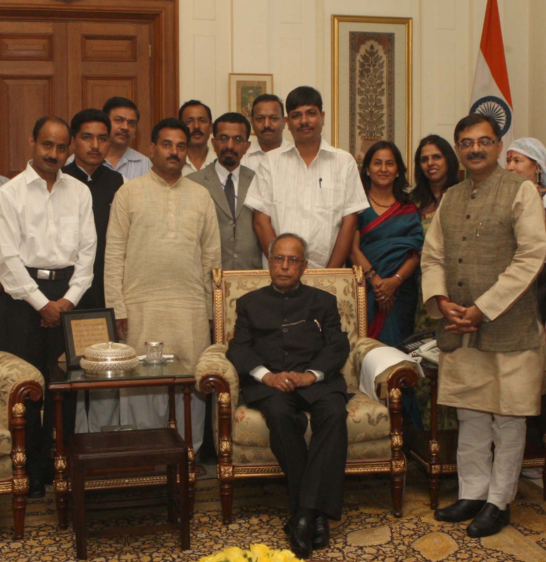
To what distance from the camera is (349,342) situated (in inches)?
147

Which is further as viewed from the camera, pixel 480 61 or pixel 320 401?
pixel 480 61

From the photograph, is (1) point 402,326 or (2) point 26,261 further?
(1) point 402,326

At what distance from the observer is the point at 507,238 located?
3094mm

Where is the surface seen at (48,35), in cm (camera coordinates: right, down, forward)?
(-169, -185, 568)

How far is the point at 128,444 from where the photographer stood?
9.51 ft

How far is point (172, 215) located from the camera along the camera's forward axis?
12.2ft

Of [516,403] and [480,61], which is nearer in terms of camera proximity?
[516,403]

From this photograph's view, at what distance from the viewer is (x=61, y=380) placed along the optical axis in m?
3.04

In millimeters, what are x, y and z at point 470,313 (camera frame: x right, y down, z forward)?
(808, 132, 3078)

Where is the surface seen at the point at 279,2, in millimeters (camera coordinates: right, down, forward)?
(51, -2134, 5773)

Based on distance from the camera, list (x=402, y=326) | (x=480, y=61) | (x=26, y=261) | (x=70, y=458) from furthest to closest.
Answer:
(x=480, y=61)
(x=402, y=326)
(x=26, y=261)
(x=70, y=458)

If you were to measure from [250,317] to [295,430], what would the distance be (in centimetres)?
59

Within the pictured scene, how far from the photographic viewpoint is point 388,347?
11.5ft

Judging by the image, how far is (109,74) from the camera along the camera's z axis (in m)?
5.76

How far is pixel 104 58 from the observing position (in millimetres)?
5758

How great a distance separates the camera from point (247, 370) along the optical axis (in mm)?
3277

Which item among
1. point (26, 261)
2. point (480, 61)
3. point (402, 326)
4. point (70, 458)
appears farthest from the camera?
point (480, 61)

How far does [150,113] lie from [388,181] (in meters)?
2.41

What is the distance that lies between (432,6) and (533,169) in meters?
2.61

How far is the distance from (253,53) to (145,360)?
3156 millimetres

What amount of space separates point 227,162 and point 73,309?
1148mm

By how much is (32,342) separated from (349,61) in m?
3.54
